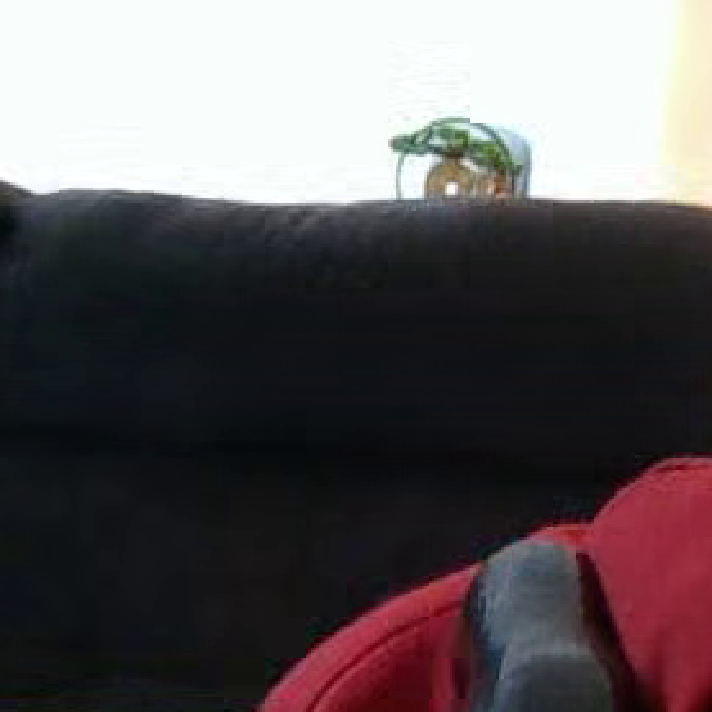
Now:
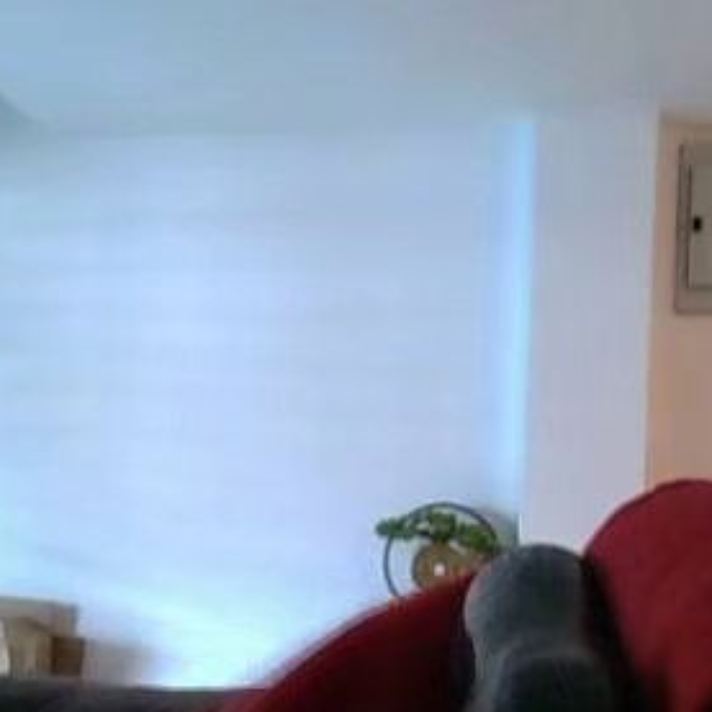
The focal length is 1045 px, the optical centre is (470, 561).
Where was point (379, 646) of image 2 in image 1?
on the gripper
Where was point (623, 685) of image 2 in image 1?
on the gripper
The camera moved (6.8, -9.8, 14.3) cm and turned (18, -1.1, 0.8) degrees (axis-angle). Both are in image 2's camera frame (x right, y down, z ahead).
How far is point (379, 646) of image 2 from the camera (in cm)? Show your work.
Match in image 1: it moves with the camera, so can't triangulate
Estimated depth ~ 9.2 cm
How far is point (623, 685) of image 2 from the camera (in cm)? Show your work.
Match in image 1: it moves with the camera, so can't triangulate
Estimated depth ~ 7.0 cm
